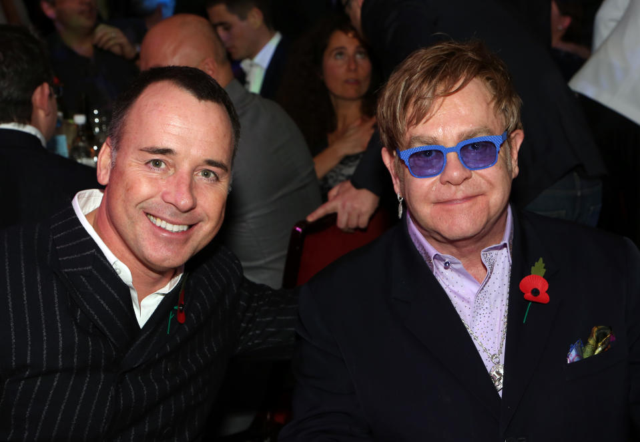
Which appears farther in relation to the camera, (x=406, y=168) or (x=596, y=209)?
(x=596, y=209)

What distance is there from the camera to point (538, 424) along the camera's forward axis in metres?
1.75

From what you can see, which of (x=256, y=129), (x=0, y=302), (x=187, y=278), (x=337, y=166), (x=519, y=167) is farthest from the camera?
(x=337, y=166)

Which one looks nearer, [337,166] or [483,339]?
[483,339]

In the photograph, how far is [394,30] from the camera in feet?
9.33

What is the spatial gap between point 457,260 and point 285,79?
3.51 meters

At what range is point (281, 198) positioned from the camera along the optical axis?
340 centimetres

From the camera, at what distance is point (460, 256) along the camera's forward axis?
1.93 meters

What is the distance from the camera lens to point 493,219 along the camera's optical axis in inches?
72.9

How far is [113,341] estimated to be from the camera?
1795 millimetres

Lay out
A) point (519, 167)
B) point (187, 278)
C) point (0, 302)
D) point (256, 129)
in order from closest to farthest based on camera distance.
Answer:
point (0, 302), point (187, 278), point (519, 167), point (256, 129)

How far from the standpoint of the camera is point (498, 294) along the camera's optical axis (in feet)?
6.21

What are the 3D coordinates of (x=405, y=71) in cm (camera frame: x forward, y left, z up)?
(189, -24, 43)

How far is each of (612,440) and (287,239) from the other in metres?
1.93

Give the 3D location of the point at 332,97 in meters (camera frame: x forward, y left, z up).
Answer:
(4.95, -0.09, 0.93)

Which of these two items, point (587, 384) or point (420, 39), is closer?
point (587, 384)

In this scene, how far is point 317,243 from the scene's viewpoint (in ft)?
8.31

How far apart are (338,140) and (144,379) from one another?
9.90 feet

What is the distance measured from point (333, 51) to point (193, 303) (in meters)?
3.17

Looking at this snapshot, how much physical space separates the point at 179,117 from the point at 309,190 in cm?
176

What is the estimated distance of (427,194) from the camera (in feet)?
6.04

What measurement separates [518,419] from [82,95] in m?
3.65

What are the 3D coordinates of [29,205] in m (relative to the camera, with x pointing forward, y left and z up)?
(2.67, 1.17, 0.06)
